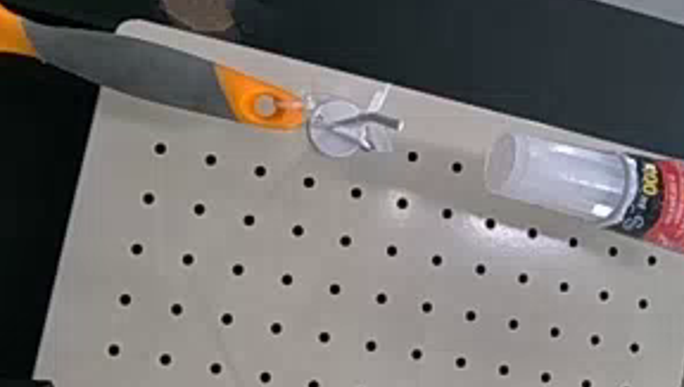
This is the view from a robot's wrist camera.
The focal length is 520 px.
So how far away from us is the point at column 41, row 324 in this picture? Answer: 31.5 cm
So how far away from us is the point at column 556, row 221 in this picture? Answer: 33.8 cm
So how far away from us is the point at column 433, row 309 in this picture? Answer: 32.5 cm
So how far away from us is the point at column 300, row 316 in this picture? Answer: 31.2 cm
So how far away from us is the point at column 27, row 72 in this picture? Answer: 31.5 cm
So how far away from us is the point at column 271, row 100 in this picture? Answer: 23.0 cm
